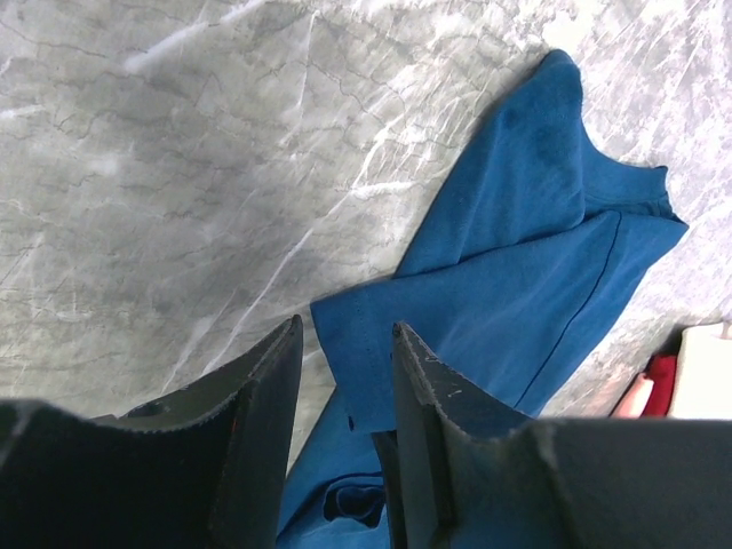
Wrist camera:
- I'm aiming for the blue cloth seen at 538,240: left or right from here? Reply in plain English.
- Compared with the jaws, the blue cloth seen at 538,240 is off to the right.
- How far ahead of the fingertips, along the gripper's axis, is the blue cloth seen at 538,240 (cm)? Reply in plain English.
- The forward offset of the blue cloth seen at 538,240 from the gripper's fingertips along the gripper's pointing direction is 8.5 cm.
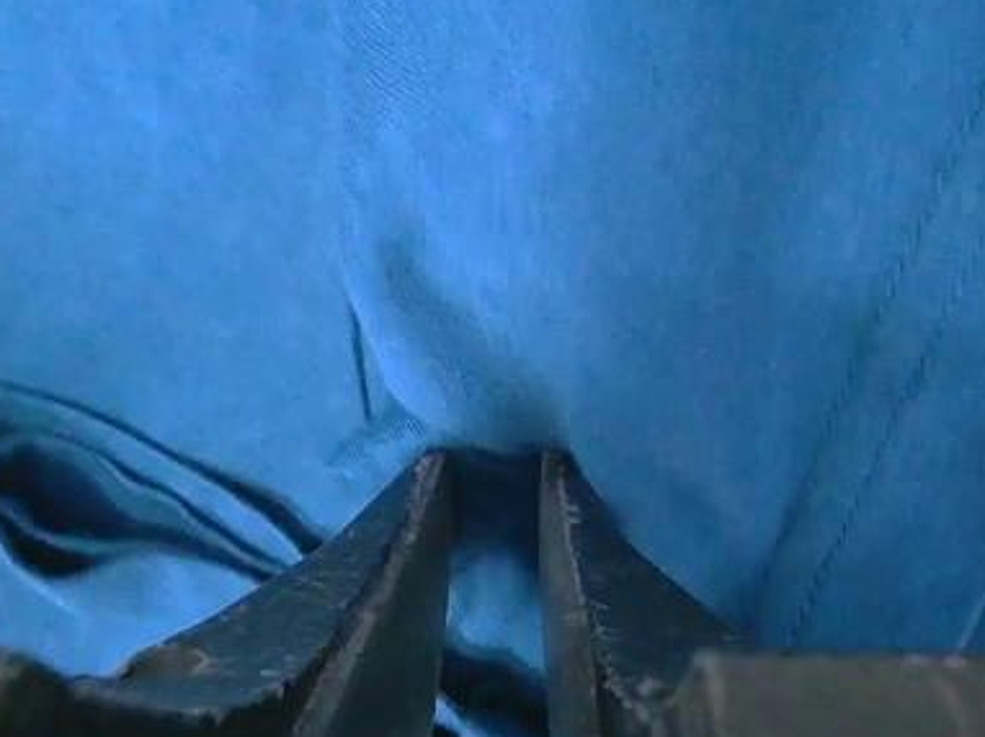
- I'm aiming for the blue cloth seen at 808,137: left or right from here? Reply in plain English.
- Compared with the jaws, the blue cloth seen at 808,137 is off to the right.
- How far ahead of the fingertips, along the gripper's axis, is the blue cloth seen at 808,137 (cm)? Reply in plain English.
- The forward offset of the blue cloth seen at 808,137 from the gripper's fingertips along the gripper's pointing direction is 1.3 cm.
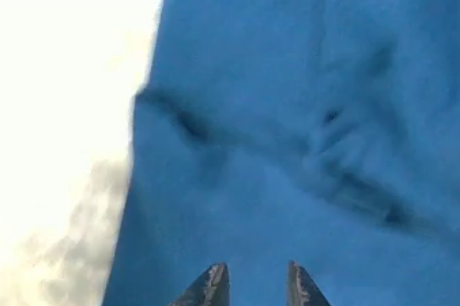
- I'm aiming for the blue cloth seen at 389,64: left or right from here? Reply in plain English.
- Compared with the jaws, the blue cloth seen at 389,64 is off to the right.
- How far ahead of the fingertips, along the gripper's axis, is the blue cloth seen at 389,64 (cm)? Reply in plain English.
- The forward offset of the blue cloth seen at 389,64 from the gripper's fingertips along the gripper's pointing direction is 11.0 cm.
